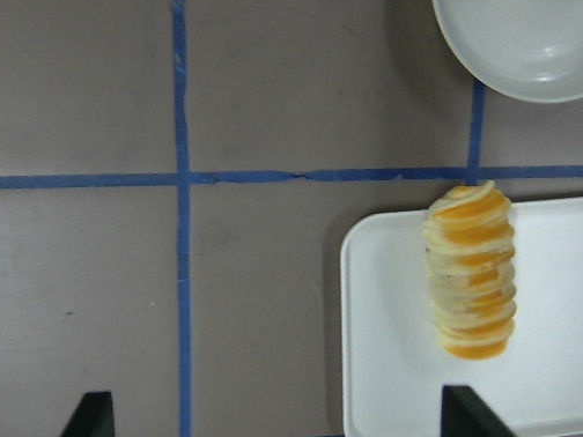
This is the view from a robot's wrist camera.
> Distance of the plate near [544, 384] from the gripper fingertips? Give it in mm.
434 mm.
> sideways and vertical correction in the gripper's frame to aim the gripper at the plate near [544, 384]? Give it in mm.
268 mm to the right, 139 mm down.
